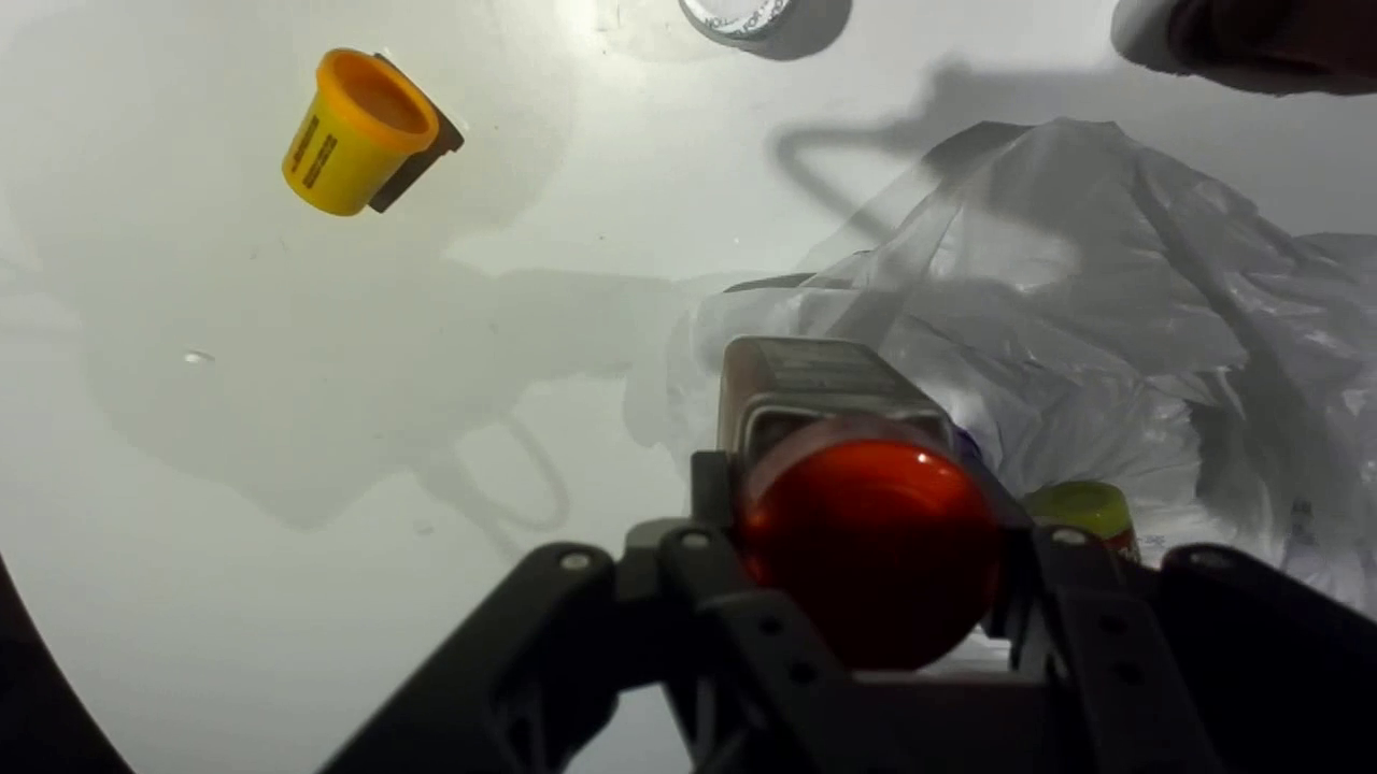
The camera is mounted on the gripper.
(1) What distance separates the yellow-orange cup from the camera (mm)? Number only.
Solution: 314
(2) how long is the yellow-orange cup actually, not in the image
I need it in mm. Number only.
Solution: 68
